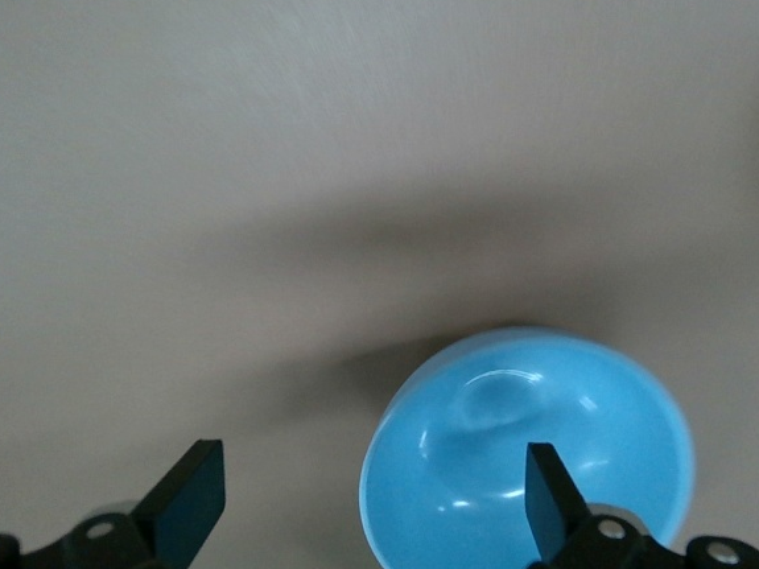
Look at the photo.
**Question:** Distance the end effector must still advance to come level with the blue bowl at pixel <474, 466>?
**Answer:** 8.8 cm

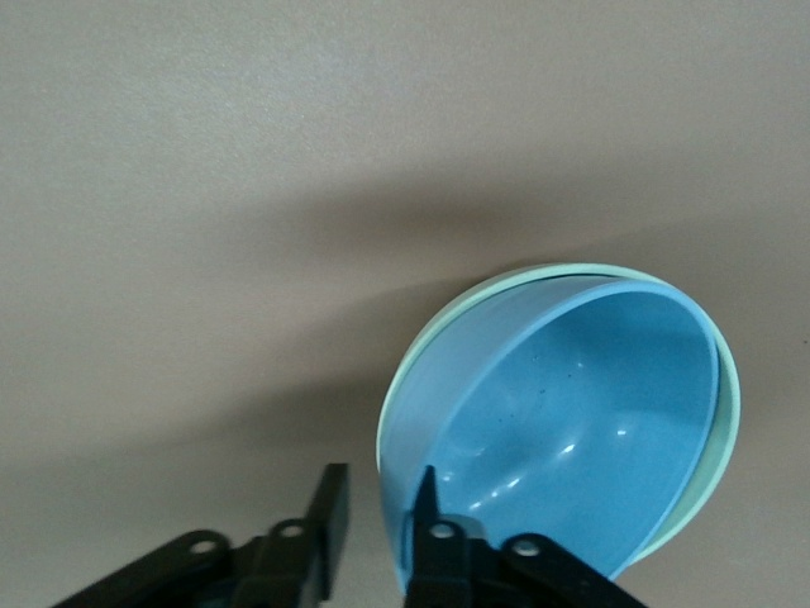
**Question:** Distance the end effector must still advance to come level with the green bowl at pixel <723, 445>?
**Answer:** 2.1 cm

